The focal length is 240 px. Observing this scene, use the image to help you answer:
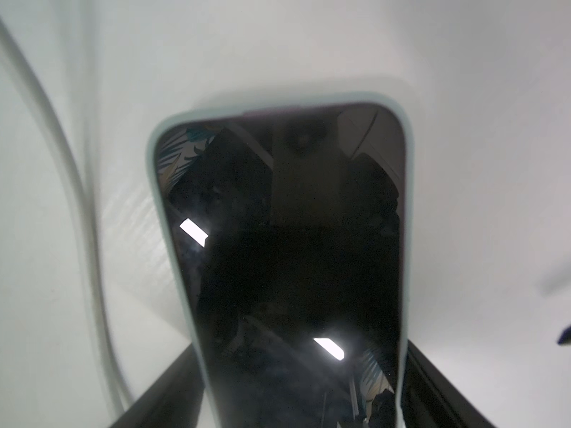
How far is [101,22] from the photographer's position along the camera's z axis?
6.7 centimetres

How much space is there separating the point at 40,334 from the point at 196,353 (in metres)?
0.065

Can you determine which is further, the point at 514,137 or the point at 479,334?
the point at 479,334

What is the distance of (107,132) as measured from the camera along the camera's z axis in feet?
0.249

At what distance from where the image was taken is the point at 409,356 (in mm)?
80

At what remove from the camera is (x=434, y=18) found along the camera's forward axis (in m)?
0.063

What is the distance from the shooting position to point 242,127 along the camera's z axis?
6.8cm

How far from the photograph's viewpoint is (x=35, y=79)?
0.238 feet

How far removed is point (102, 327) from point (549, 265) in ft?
0.553

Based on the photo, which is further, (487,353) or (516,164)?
(487,353)

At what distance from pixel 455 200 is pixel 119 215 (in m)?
0.113

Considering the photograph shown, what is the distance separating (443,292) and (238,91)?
0.316 feet

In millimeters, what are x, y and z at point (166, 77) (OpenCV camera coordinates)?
(-34, -36, 70)

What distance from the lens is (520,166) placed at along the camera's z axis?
0.233 feet

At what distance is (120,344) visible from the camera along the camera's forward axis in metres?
0.101

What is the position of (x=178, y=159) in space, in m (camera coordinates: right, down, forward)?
(-0.031, -0.015, 0.072)

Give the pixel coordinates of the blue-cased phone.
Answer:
(291, 240)
